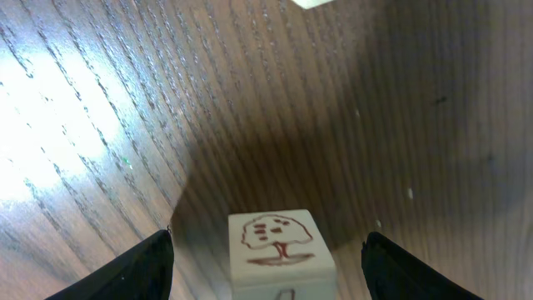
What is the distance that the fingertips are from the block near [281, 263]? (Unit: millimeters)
22 millimeters
